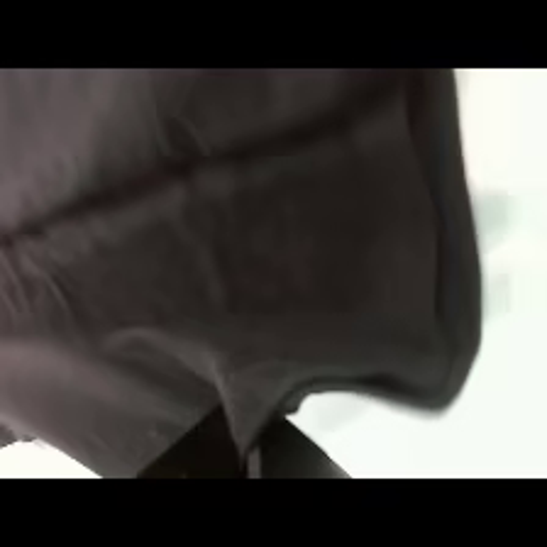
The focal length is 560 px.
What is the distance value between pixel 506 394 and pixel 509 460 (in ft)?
0.09

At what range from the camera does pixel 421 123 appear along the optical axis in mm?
175

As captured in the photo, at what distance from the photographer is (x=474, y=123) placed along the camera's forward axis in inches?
6.42

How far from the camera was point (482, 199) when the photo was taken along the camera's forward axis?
0.17m

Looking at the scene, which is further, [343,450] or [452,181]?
[343,450]

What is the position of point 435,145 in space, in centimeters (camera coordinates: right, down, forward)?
(6.1, -4.9, 17.4)

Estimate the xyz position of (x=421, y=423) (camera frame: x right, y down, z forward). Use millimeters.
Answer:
(71, 46, 216)

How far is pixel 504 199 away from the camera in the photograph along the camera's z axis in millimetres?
164

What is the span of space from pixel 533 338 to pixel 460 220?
1.66 inches

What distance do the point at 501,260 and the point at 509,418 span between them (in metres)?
0.06

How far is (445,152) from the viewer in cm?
17.2

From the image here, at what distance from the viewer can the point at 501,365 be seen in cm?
18.3

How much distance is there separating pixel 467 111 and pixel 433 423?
0.370 ft

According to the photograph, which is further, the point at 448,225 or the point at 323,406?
the point at 323,406

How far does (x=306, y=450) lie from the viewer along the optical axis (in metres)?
0.15

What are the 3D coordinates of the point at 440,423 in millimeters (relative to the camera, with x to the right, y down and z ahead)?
(76, 45, 209)

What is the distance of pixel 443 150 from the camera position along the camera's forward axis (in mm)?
172

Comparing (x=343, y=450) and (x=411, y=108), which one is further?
(x=343, y=450)

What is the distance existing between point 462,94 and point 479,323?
7.2 centimetres

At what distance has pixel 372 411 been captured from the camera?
0.23 meters

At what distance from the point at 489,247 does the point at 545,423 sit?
60 mm
